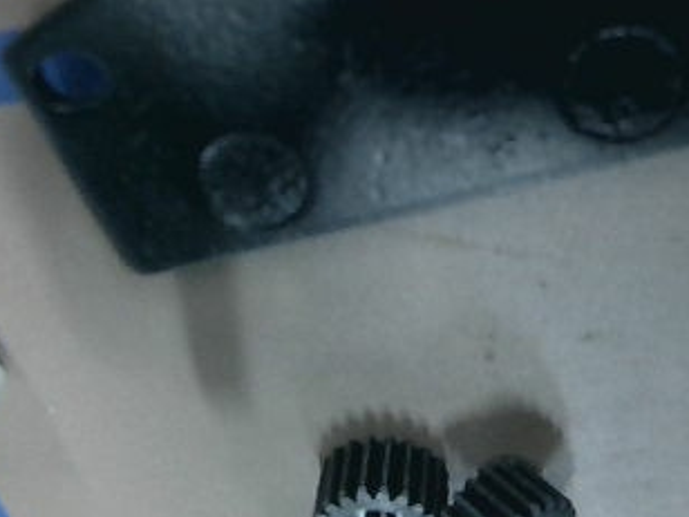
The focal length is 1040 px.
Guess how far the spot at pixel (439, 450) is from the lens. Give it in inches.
6.6 inches
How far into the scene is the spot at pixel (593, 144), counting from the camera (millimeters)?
117 millimeters
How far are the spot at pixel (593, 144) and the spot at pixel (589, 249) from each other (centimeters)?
2.5 centimeters
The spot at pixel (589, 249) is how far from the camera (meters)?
0.139 meters
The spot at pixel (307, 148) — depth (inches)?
4.8 inches
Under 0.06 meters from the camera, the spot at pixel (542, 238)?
no
